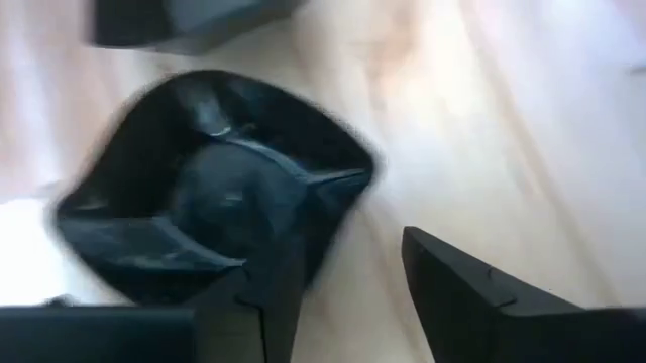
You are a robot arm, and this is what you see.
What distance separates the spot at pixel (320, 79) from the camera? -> 135 mm
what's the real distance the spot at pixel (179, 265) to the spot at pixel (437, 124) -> 106 mm
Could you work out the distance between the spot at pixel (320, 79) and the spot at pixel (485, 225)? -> 86 mm
